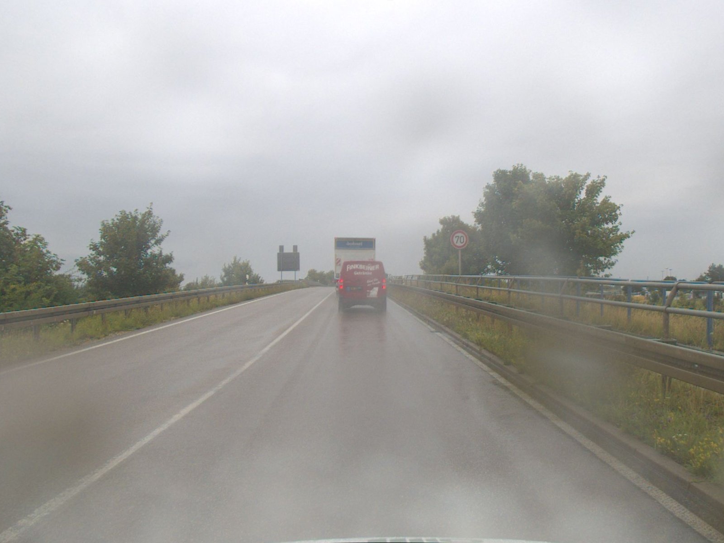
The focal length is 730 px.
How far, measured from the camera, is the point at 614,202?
3229cm

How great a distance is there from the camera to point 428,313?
81.3 ft

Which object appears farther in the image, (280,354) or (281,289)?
(281,289)

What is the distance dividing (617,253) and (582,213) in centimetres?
229

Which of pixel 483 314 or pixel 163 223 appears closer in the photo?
pixel 483 314

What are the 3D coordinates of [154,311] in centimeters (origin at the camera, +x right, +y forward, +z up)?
(-686, 2450, -125)

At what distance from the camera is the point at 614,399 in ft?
24.8

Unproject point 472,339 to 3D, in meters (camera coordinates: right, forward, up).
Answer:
(2.36, 15.53, -1.37)

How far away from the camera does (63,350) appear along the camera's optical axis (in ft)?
48.6

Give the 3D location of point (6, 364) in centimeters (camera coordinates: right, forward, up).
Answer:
(-577, 1206, -144)

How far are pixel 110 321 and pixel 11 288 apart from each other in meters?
3.12

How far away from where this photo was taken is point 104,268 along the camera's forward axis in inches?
1380

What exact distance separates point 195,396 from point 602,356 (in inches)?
223

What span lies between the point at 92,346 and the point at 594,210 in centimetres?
2357

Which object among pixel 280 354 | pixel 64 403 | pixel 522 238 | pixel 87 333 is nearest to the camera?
pixel 64 403

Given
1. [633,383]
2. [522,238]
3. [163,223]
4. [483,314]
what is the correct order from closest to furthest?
[633,383] → [483,314] → [522,238] → [163,223]

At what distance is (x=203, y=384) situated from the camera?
998cm

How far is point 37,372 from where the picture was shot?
11.1 m

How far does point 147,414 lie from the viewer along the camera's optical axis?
774cm

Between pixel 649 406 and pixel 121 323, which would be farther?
pixel 121 323

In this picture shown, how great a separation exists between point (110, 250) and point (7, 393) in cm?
2796

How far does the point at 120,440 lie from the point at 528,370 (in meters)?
6.06

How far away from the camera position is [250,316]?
24642mm
